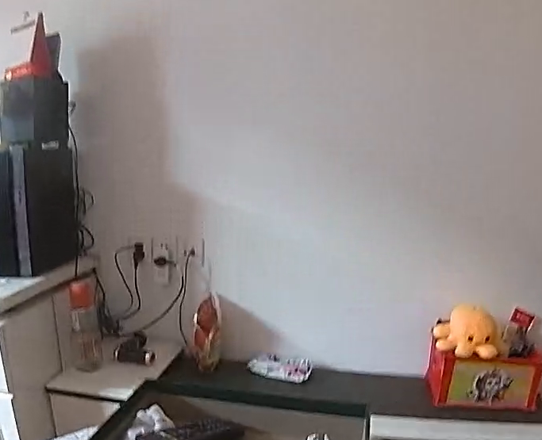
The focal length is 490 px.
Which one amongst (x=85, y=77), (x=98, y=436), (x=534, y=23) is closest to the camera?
(x=98, y=436)

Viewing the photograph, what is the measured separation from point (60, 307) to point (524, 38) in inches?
64.72

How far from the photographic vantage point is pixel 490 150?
1381 mm

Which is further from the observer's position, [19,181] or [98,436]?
[19,181]

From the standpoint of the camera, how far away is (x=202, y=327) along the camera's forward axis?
1436 millimetres

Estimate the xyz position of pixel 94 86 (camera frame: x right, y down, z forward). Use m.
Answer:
(-0.572, -0.468, 1.529)

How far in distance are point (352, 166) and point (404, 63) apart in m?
0.36

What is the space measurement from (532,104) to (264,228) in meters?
0.94

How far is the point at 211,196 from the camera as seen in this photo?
1508mm

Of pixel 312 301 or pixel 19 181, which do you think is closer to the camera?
pixel 19 181

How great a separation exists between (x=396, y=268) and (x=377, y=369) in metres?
0.33

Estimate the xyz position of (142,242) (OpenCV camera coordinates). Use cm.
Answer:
(-41.4, 6.8, 155.1)

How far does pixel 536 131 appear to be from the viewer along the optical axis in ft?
4.44

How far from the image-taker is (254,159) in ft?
4.86

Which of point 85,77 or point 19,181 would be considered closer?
point 19,181

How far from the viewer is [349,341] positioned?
1487 mm

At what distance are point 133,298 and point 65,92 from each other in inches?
28.14

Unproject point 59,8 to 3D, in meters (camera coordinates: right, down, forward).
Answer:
(-0.719, -0.798, 1.528)

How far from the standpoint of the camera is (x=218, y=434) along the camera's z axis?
51.0 centimetres

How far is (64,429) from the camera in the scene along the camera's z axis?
4.071 ft

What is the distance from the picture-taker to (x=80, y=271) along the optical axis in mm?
1460

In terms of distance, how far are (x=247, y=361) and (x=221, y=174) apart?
0.60 metres

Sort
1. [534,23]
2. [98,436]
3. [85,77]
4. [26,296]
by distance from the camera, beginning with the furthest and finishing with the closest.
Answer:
[85,77] → [534,23] → [26,296] → [98,436]
